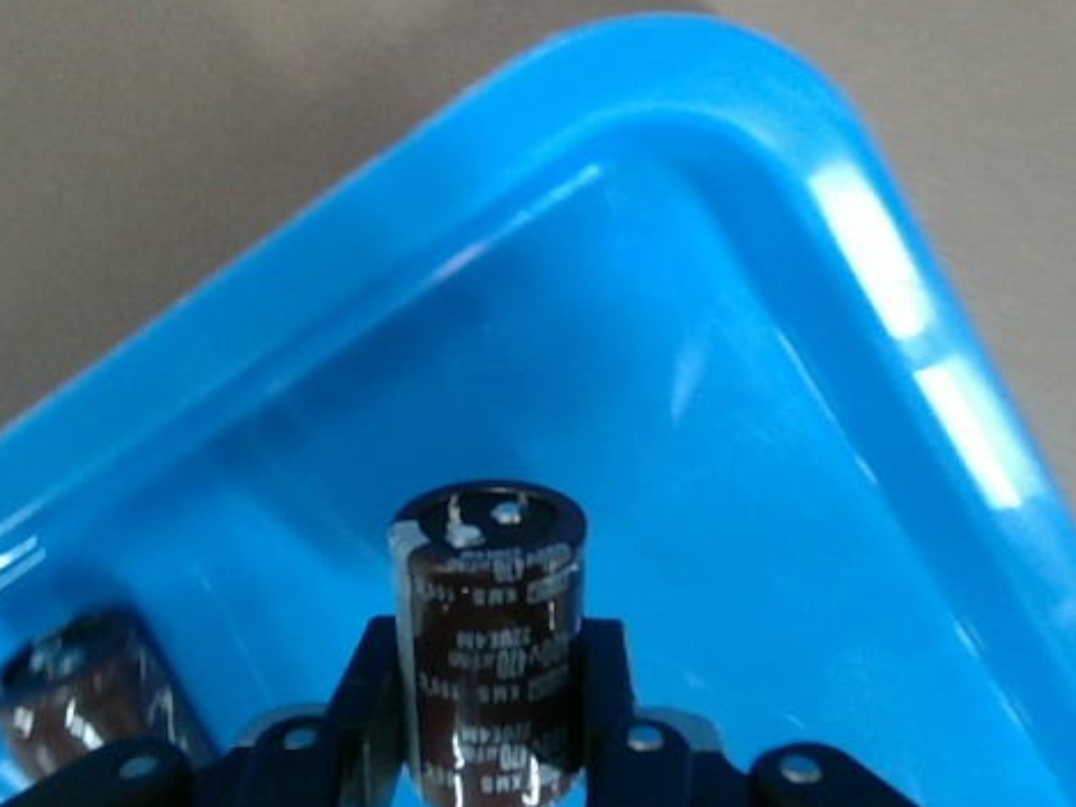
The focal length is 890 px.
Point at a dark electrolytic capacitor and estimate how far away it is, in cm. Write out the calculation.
Location: (488, 550)
Edges: (401, 652), (578, 652)
Size in pixels = 578 - 401 = 177 px
True size ≈ 2.6 cm
Depth = focal length * true size / size in pixels = 890 * 2.6 / 177 = 13.1 cm
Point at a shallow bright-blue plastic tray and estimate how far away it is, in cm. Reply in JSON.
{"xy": [638, 283], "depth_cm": 16.1}
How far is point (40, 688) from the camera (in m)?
0.169
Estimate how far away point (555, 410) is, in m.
0.171
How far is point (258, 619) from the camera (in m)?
0.189
